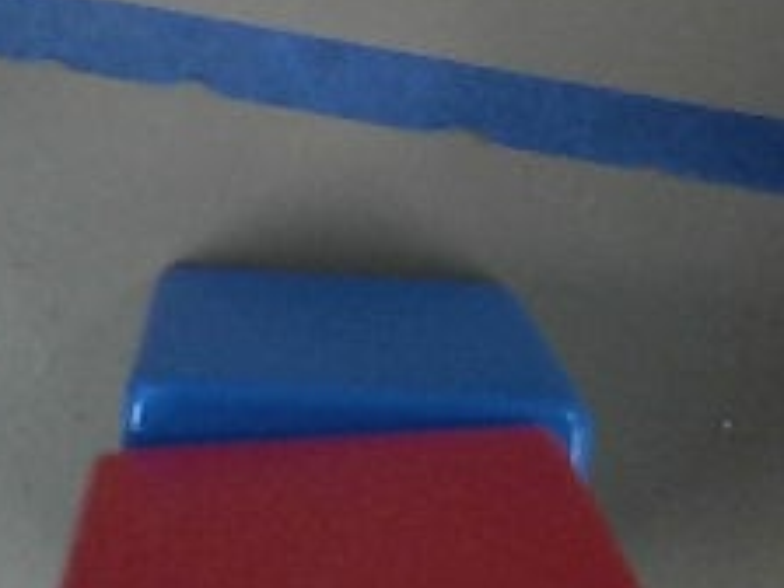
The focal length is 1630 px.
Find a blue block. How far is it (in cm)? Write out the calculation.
Location: (257, 355)
Opposite edges: (138, 354), (568, 378)
Size in pixels = √((568 - 138)² + (378 - 354)²) = 431 px
Actual size ≈ 4.8 cm
Depth = focal length × actual size / size in pixels = 1630 × 4.8 / 431 = 18.2 cm
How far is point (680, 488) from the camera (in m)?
0.22
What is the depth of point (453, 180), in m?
0.21
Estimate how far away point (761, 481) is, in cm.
22.4
